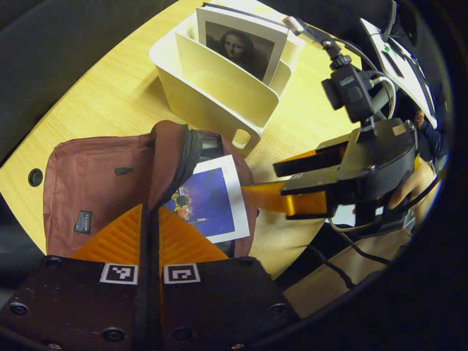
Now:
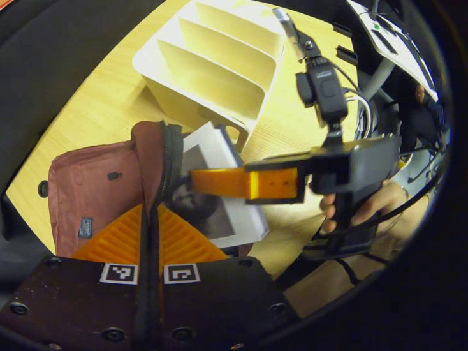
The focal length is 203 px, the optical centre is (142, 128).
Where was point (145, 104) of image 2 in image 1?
[151, 99]
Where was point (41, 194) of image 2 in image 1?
[31, 183]
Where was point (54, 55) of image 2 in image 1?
[64, 39]
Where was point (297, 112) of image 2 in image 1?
[302, 123]
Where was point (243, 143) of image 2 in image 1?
[251, 149]
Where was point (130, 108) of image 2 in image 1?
[135, 101]
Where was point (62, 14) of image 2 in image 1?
out of view
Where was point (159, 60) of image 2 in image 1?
[173, 56]
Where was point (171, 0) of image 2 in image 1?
[187, 0]
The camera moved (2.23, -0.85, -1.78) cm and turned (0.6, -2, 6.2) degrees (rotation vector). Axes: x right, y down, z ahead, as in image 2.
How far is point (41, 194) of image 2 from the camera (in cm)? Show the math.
Same point in image 1: (31, 183)
Lens distortion: too large to triangulate
Depth by eye ≈ 47.5 cm
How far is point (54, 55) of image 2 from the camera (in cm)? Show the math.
Same point in image 1: (64, 39)
Lens distortion: too large to triangulate
Depth by eye ≈ 41.2 cm
